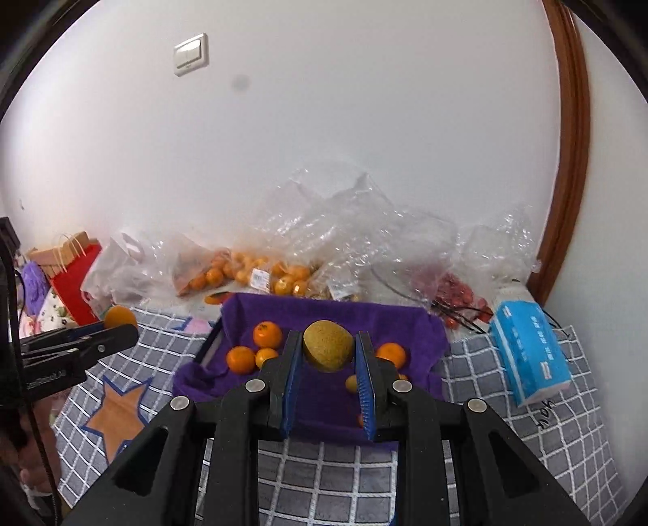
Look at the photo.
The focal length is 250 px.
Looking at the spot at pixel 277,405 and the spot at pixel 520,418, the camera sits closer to the spot at pixel 277,405.
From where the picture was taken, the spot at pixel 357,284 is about 415 millimetres away.
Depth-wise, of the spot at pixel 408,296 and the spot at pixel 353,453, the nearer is the spot at pixel 353,453.
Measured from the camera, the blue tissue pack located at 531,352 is 237 millimetres away.
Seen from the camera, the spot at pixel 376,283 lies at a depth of 402 millimetres.
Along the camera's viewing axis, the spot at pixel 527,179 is 367 millimetres out.
